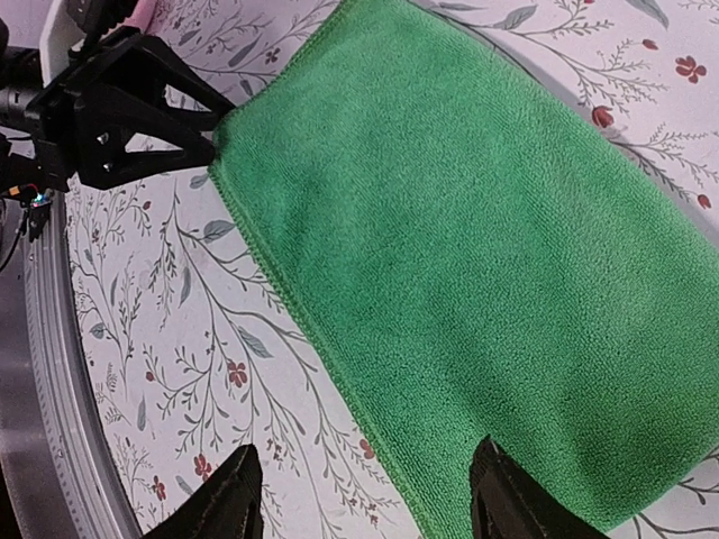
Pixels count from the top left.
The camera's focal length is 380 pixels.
**Question:** Along the approach axis, how far is the green towel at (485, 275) ahead of the jaws?
**Answer:** 6.0 cm forward.

**Question:** You're looking through the wrist camera. How would you move to aim straight at the green towel?
**Answer:** That's 4.5 cm right and 2.6 cm up.

